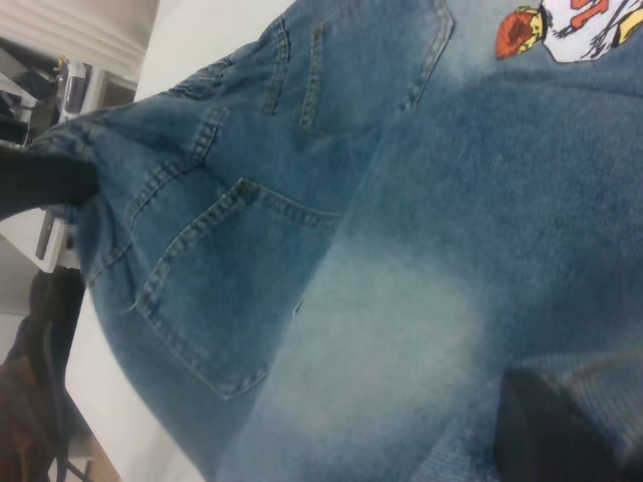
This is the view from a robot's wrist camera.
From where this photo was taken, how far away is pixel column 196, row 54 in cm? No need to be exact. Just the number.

75

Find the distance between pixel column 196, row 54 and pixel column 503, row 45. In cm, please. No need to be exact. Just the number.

50

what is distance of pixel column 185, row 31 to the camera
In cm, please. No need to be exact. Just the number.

80

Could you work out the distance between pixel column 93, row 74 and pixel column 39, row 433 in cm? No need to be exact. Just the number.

106

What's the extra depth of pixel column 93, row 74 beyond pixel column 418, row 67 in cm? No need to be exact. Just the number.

124

